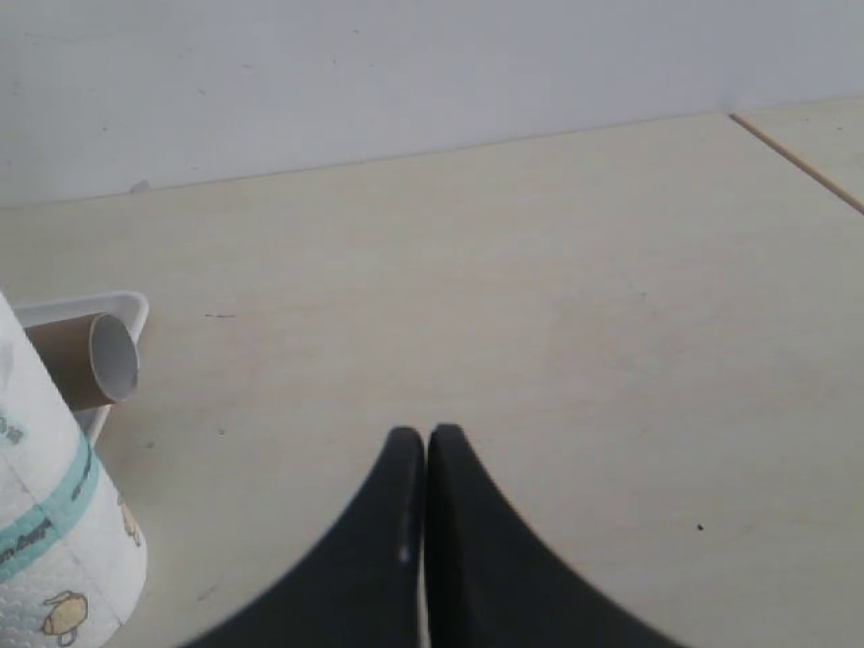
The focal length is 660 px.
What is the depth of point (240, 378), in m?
0.421
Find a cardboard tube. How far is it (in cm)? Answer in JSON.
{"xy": [88, 351], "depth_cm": 36.4}
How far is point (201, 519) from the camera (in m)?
0.333
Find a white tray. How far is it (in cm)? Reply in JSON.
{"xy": [130, 307], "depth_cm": 48.8}
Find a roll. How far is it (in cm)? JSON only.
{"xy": [73, 546], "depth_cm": 26.3}
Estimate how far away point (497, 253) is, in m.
0.514
